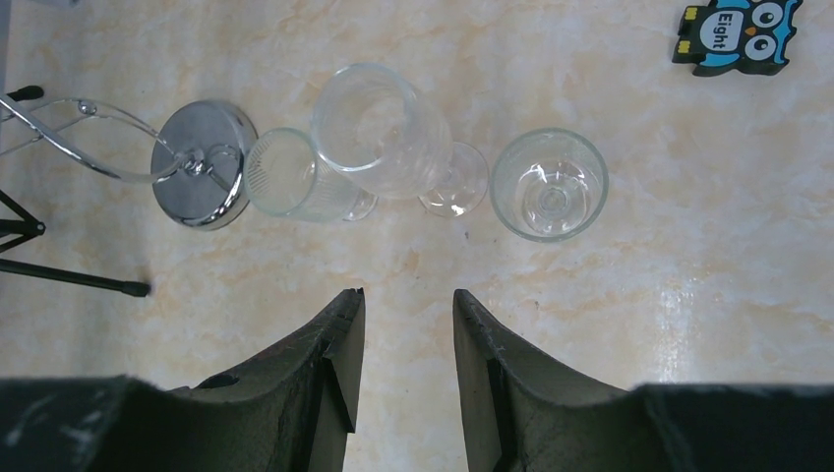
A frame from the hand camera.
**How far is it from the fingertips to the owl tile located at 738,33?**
around 324mm

